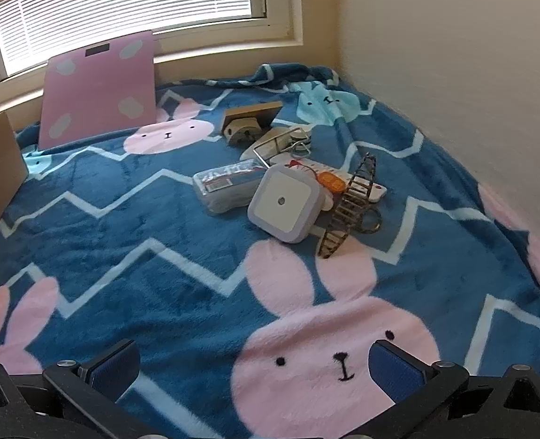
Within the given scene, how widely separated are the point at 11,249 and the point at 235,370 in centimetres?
33.6

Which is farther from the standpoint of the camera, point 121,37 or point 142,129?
point 121,37

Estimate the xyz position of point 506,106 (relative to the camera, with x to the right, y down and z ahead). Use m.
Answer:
(0.253, -0.128, 0.301)

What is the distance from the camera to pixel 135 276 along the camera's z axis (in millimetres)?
310

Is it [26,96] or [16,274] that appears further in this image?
[26,96]

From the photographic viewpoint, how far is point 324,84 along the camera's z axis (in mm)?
687

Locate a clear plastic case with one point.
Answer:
[230,185]

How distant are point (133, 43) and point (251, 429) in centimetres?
75.3

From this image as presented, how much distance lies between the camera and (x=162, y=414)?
202 mm

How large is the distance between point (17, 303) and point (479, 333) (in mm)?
435

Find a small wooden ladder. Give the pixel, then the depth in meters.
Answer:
(347,209), 0.338 meters

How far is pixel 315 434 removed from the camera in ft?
0.621

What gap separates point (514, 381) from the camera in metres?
0.069

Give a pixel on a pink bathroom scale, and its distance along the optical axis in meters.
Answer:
[101,89], 0.628 meters

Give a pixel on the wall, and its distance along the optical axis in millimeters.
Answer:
[490,98], 322 millimeters

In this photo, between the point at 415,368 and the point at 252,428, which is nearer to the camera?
the point at 415,368

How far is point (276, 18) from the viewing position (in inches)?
28.92

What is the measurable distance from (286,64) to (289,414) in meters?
0.655

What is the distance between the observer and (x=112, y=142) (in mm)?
574

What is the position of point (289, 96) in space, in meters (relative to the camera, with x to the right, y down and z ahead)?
(0.039, -0.239, 0.653)

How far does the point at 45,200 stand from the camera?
17.30 inches

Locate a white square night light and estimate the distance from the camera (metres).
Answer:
(285,205), 0.331 metres
